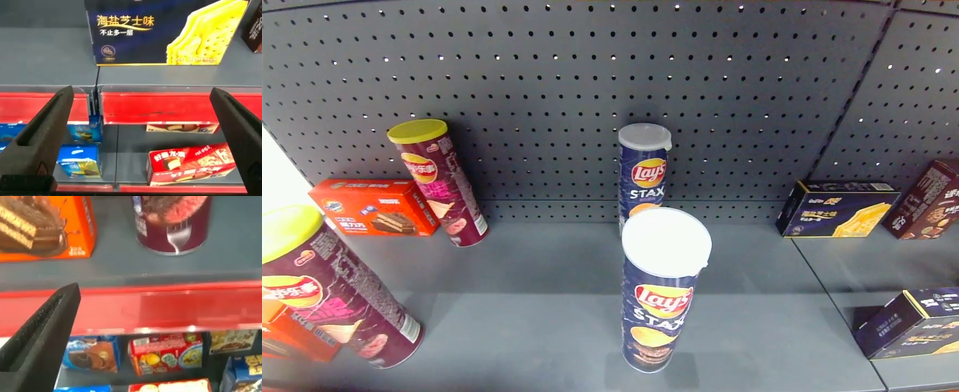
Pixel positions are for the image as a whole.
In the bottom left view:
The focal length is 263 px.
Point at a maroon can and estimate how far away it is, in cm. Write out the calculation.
Location: (171, 202)
Endpoints: (133, 208), (210, 208)
Size in pixels = 210 - 133 = 77 px
True size ≈ 6.0 cm
Distance = focal length * true size / size in pixels = 263 * 6.0 / 77 = 20.5 cm
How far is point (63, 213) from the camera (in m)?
0.199
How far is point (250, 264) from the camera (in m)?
0.216
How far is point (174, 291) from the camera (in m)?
0.206
